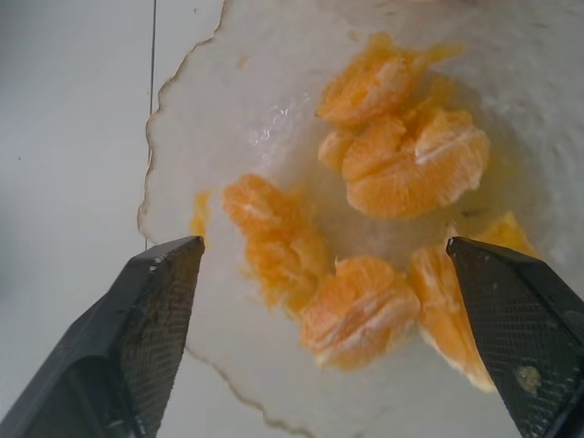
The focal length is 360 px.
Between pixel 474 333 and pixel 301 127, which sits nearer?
pixel 474 333

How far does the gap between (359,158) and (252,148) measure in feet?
0.23

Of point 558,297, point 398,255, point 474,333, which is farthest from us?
point 398,255

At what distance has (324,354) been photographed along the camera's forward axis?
0.16 m

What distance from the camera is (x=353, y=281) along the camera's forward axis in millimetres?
156

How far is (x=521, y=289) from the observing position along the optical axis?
6.9 centimetres

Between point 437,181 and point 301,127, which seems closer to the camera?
point 437,181

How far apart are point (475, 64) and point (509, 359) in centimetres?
12.4

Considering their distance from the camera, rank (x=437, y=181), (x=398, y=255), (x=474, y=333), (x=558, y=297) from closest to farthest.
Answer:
(x=558, y=297) → (x=474, y=333) → (x=437, y=181) → (x=398, y=255)

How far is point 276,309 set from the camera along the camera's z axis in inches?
7.15

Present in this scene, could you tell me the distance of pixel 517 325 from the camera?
0.07 meters

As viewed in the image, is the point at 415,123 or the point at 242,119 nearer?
the point at 415,123

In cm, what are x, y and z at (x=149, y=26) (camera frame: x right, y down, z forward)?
(-8.7, -12.0, 22.1)

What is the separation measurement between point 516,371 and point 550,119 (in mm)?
115

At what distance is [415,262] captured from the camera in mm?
147

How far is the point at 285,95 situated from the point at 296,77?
11 mm

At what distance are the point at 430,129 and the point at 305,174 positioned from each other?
6.6 centimetres

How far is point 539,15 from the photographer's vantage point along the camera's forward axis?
0.448 ft

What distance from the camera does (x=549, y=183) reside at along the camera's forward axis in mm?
143

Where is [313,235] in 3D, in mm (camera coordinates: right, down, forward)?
(12, 8, 175)

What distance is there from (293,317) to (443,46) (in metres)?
0.14

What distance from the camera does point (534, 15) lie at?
0.451ft

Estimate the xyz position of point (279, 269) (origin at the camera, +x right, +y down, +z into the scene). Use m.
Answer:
(-0.005, 0.024, 0.173)
